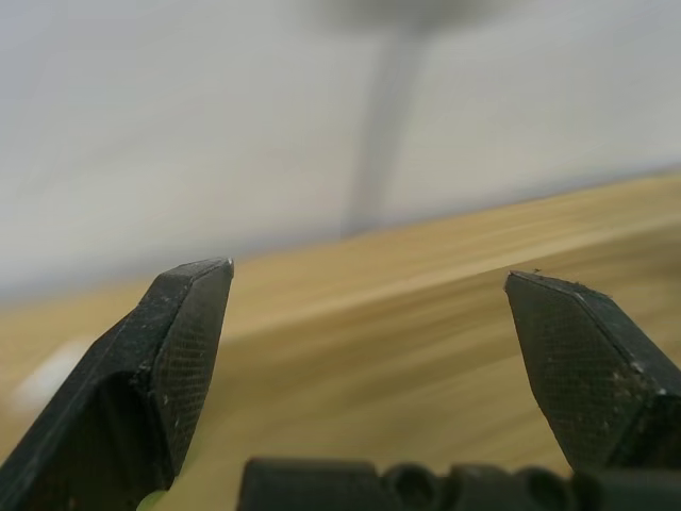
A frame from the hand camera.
Quick one: depth of the spot at (595, 389)? In meters, please. ~0.068 meters
Estimate how far from the lens the spot at (642, 449) is. In meters, please. ~0.061 meters
Estimate the camera's range to the spot at (558, 315). In meters, please. ~0.081 meters
Estimate how far from the lens the spot at (143, 448) is. In meters, please. ~0.063 meters
i need the depth for the spot at (138, 351)
In meters, please. ~0.062 meters
How far from the camera would you say the spot at (90, 357) is? In meters, please. ~0.063 meters
distance from camera to the spot at (169, 481)? In meters, please. ~0.069 meters
